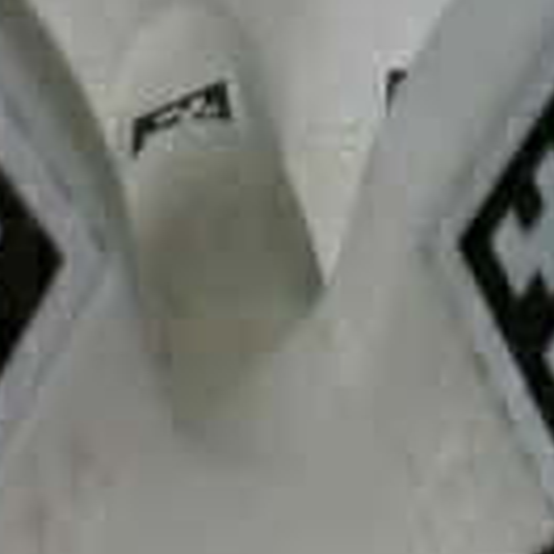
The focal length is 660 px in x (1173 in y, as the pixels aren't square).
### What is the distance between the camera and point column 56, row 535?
Looks like 0.058 metres.

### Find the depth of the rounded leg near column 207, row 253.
Somewhere near 0.081 metres.

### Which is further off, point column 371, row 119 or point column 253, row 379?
I'd go with point column 371, row 119.

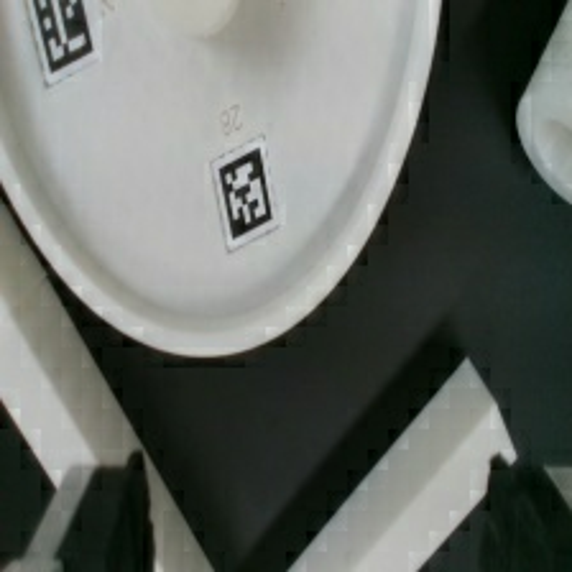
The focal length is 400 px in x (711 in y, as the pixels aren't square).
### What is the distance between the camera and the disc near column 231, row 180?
Looks like 0.186 metres.

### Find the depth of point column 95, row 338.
Somewhere near 0.200 metres.

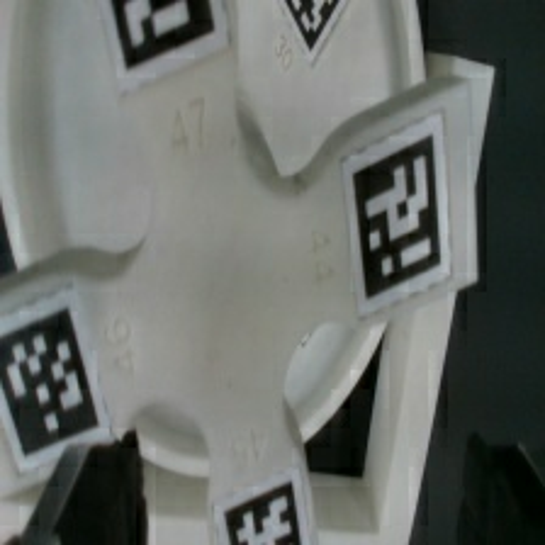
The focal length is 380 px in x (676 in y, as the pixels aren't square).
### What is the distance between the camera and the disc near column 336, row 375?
Looks like 0.225 metres.

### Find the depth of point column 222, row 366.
Somewhere near 0.101 metres.

